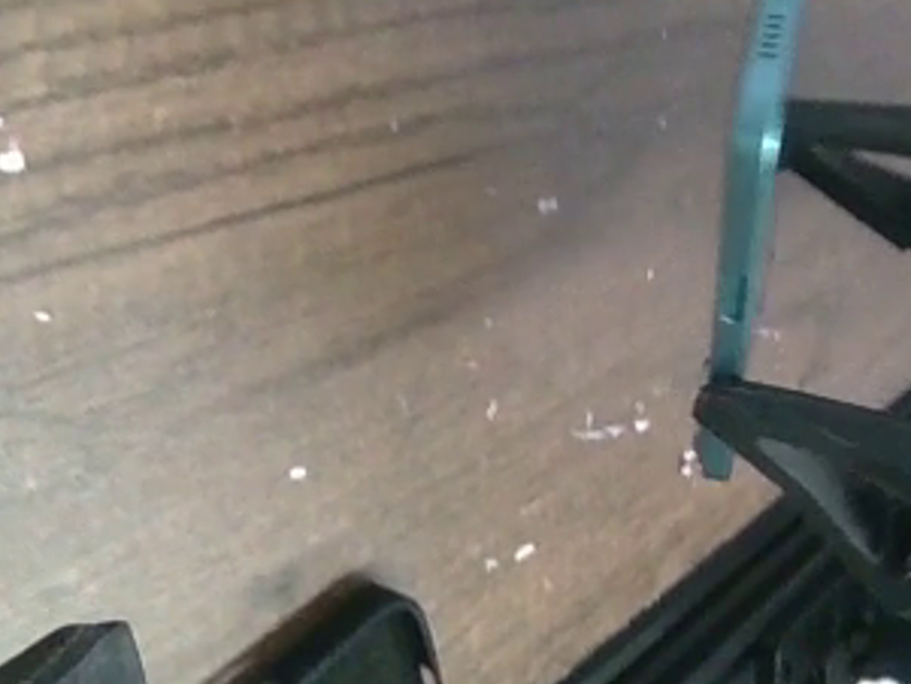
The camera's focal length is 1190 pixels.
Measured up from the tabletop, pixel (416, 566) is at 0.000 metres.
